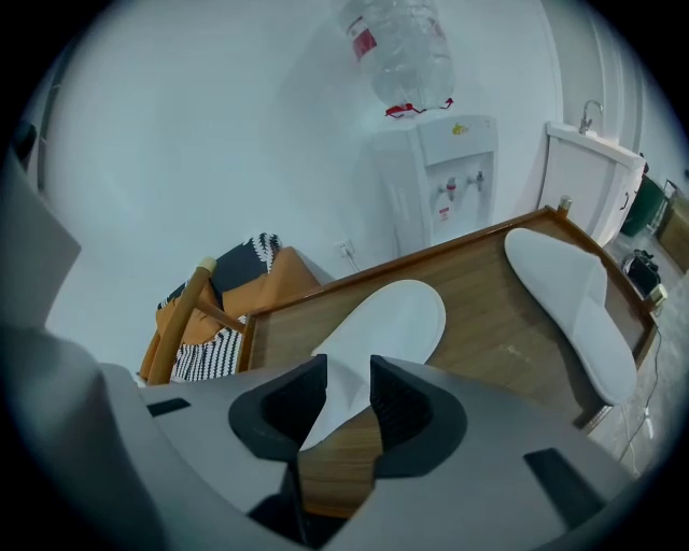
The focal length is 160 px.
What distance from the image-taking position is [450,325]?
16.8 centimetres

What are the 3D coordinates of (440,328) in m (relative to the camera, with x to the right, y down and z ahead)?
(0.104, 0.057, 0.161)

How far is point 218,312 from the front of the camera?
0.235 metres

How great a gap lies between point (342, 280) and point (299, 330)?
0.105 m

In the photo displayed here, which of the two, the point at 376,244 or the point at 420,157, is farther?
the point at 376,244

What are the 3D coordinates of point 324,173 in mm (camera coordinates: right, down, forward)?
(-87, -410, 576)

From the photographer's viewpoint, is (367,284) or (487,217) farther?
(487,217)

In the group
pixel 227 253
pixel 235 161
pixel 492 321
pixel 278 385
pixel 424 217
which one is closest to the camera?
pixel 278 385

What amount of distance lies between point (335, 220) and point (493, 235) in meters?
0.627

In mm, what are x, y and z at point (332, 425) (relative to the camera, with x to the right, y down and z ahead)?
(-16, 168, 145)

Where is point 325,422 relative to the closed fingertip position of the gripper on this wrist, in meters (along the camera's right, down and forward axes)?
(-0.017, 0.115, 0.043)

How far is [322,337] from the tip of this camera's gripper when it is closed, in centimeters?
12.4

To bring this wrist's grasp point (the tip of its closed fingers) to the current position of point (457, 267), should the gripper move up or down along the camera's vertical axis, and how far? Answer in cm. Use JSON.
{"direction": "up", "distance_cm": 6.7}

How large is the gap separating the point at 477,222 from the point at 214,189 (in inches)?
42.38

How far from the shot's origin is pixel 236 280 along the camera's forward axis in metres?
0.790

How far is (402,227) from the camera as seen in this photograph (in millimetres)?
658

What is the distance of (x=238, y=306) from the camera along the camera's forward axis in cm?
75.7

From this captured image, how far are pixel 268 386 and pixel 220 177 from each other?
0.836 m

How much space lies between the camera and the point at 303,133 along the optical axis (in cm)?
46.4

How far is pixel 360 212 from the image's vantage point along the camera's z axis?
70.3 centimetres

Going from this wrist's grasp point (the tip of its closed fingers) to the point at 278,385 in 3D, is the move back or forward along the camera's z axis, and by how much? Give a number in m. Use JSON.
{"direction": "back", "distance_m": 0.043}

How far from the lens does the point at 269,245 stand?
728 millimetres

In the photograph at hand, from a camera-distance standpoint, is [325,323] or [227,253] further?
[227,253]

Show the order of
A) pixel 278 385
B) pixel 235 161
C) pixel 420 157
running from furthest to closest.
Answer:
pixel 235 161, pixel 420 157, pixel 278 385

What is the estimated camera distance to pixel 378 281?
240 millimetres

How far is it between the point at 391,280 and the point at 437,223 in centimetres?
36.9

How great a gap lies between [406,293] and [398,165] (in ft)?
1.323
